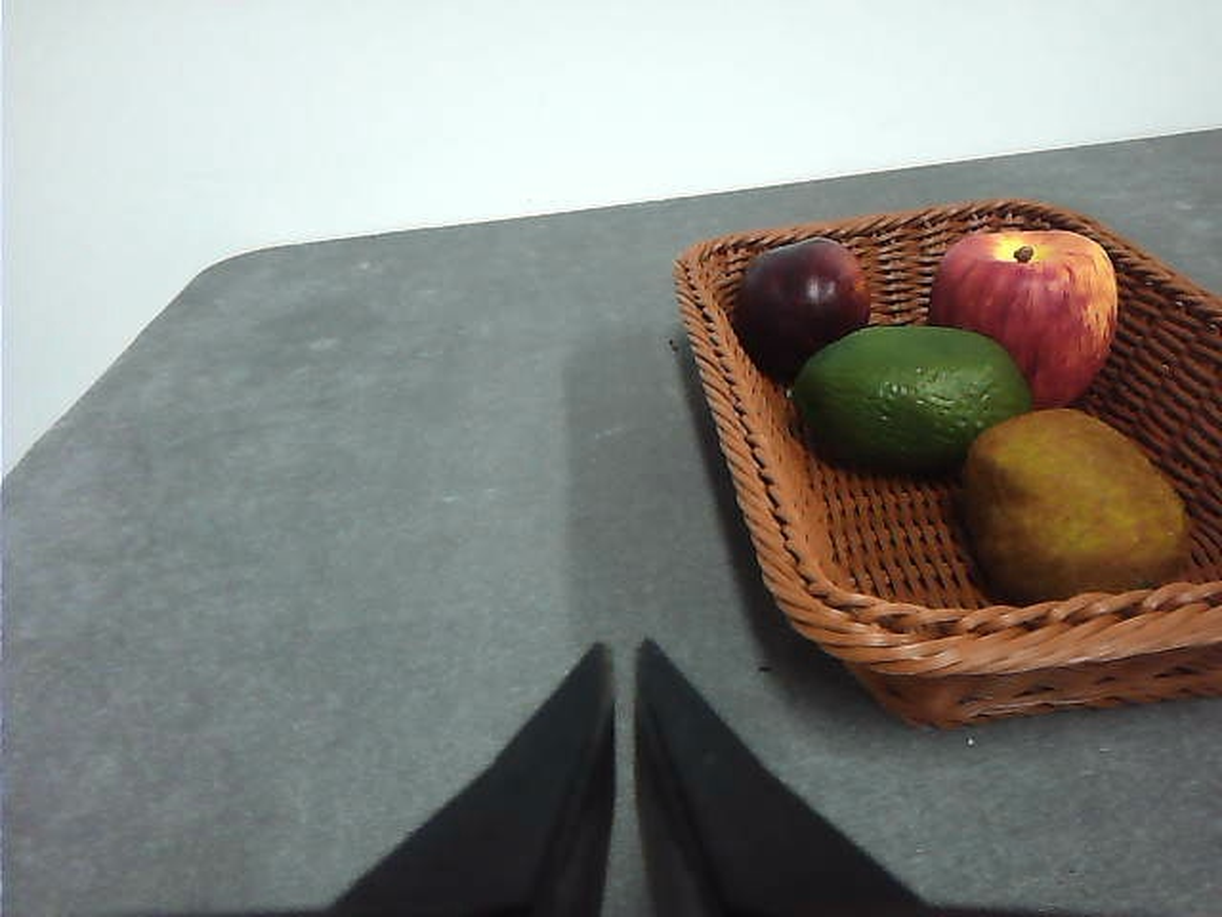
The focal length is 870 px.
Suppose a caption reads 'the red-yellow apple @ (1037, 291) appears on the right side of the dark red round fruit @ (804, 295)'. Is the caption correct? yes
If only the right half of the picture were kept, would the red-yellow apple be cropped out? no
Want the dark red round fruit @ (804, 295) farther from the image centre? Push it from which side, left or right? left
